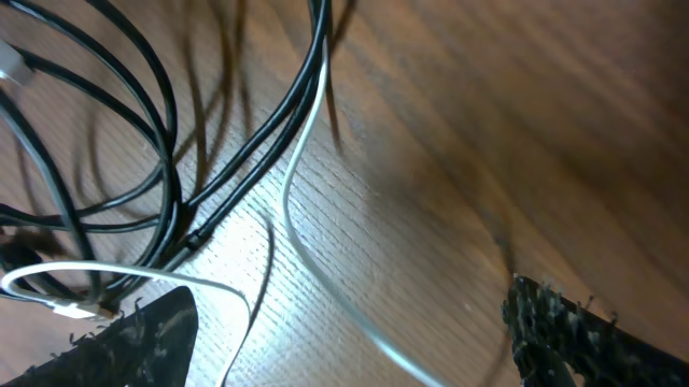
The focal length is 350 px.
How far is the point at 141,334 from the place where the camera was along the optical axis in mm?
71

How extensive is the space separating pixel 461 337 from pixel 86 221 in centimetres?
20.5

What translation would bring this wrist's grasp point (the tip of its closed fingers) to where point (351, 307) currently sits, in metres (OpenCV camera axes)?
(0.005, 0.021, 0.072)

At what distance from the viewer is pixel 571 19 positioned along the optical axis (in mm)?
132

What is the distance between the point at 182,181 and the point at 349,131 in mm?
89

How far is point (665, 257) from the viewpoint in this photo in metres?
0.14

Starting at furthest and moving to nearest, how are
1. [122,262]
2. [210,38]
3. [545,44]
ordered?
[122,262] → [210,38] → [545,44]

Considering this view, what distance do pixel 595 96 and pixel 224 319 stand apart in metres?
0.20

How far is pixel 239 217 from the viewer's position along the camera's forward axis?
6.79 inches

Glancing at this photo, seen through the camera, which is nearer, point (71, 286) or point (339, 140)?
point (339, 140)

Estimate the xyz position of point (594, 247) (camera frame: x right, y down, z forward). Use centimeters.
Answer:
(10.4, 2.3, 14.2)

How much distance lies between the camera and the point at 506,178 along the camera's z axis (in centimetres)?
14.5

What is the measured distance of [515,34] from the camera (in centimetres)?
13.6

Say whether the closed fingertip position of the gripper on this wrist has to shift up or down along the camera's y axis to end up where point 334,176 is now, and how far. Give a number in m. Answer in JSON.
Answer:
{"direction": "up", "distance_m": 0.042}

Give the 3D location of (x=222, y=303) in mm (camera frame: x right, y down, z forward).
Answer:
(-62, 59, 182)

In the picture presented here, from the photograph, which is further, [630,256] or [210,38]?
[210,38]

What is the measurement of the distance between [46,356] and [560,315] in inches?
10.96

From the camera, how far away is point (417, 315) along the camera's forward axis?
0.530ft

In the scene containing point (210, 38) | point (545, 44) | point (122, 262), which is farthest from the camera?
point (122, 262)

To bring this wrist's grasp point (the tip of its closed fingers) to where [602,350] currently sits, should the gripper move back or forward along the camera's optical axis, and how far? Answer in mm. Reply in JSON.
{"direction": "back", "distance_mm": 33}

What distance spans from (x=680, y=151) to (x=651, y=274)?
0.163ft

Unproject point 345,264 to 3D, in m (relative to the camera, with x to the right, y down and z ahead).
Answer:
(0.002, 0.034, 0.165)

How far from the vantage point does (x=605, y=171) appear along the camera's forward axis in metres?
0.14

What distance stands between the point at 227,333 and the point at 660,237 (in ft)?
0.66

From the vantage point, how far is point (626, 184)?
0.446 ft

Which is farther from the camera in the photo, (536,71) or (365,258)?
(365,258)

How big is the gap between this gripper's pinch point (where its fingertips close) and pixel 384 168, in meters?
0.08
